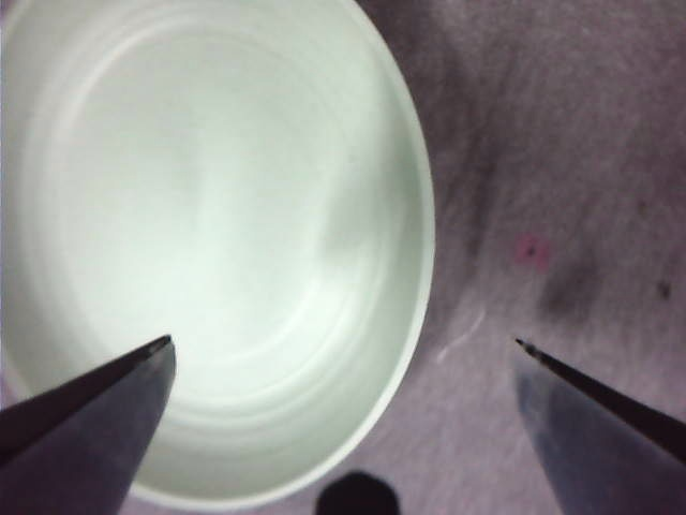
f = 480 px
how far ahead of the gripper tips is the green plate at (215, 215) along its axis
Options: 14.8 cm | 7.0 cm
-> 7.0 cm
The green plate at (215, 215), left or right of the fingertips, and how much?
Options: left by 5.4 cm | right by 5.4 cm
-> left by 5.4 cm
